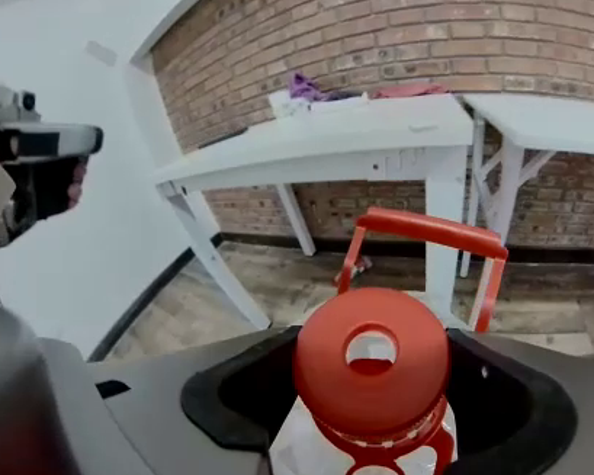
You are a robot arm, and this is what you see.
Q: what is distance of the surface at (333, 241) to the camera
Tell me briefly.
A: Around 122.4 cm.
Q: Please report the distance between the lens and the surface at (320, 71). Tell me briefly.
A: Somewhere near 71.8 cm.
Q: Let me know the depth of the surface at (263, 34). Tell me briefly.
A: The depth is 73.6 cm.
